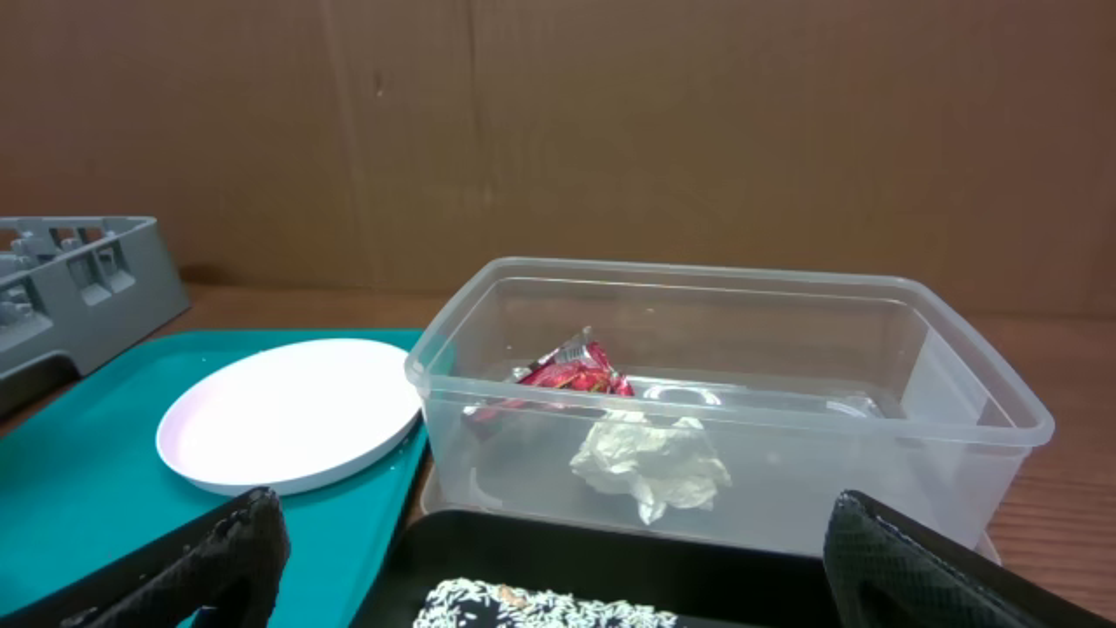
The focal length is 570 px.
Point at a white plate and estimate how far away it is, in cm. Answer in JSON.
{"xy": [304, 410], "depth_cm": 43.3}
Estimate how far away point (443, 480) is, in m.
0.334
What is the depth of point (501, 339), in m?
0.454
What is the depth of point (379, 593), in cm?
25.2
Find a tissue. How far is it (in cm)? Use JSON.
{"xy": [653, 463], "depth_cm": 29.6}
